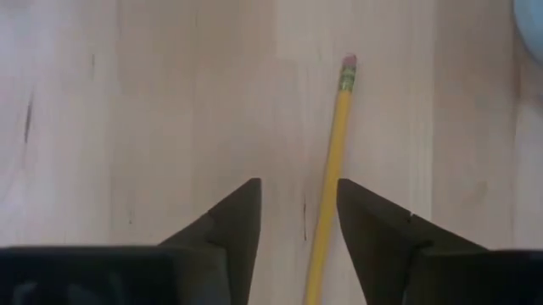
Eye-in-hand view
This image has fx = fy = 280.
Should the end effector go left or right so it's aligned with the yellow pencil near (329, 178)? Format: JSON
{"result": "right"}
